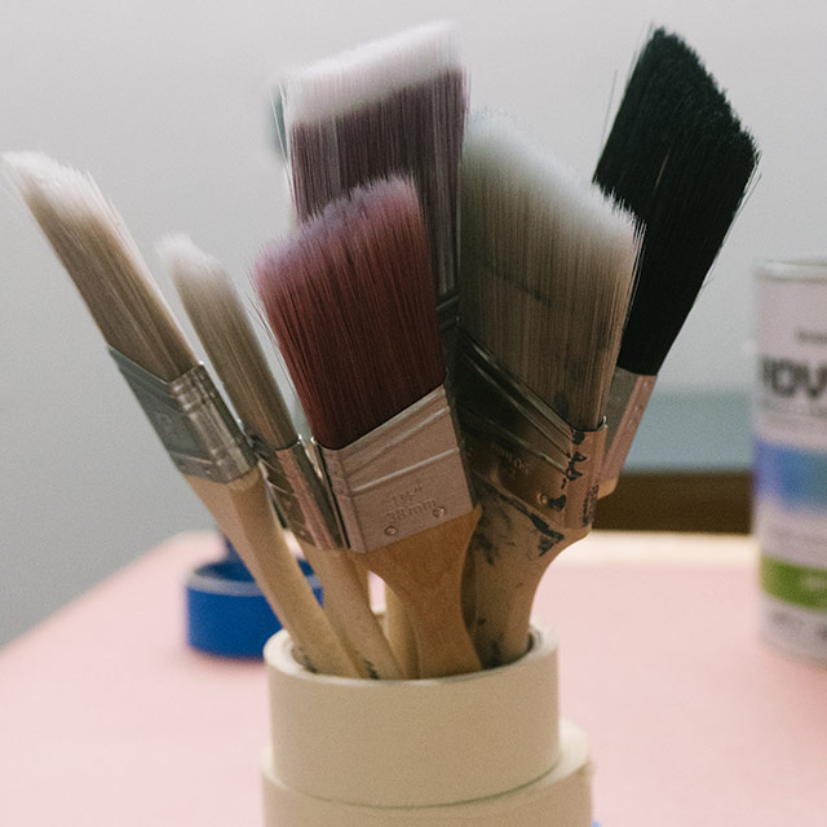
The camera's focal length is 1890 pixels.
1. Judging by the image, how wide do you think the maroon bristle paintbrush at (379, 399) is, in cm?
4.2 cm
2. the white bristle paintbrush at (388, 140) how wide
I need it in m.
0.056 m
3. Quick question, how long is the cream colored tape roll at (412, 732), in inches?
3.8 in
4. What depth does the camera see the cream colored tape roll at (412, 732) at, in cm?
62.9 cm
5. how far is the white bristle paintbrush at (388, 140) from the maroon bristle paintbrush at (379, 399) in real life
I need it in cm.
8.9 cm
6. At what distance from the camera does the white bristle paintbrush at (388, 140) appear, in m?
0.616 m
